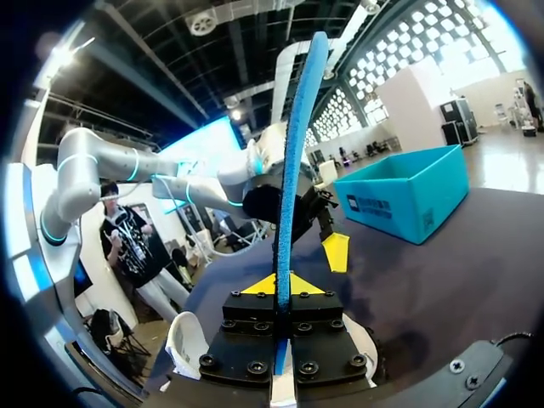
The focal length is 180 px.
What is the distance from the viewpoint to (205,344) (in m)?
0.13

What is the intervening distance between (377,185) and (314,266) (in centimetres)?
24.8

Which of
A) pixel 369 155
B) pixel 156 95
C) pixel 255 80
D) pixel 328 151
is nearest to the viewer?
pixel 156 95

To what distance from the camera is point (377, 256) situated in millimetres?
338

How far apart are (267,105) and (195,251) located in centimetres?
619.2

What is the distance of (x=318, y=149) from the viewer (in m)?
7.36

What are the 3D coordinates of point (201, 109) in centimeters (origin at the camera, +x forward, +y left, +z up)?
(492.3, 278.4, 338.5)

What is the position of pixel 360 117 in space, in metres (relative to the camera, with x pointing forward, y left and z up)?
(6.234, -3.174, 3.782)

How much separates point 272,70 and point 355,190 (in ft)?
20.55

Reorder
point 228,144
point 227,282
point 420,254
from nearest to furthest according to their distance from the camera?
point 420,254, point 227,282, point 228,144

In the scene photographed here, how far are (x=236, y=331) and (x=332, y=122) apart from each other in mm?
8451

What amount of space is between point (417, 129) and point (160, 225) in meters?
7.14

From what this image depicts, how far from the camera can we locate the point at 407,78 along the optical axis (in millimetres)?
3180

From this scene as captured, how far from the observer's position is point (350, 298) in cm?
26.6

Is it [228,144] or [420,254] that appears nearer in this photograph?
[420,254]

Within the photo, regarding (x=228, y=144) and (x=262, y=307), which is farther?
(x=228, y=144)

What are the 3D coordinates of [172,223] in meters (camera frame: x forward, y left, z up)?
(3.383, 2.437, -0.308)

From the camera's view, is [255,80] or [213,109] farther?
[213,109]

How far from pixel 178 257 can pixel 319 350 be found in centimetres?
348.8

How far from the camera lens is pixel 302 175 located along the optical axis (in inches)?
11.73

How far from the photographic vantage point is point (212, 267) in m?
0.75

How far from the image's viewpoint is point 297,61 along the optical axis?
476.4cm

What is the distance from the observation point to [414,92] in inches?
129.43
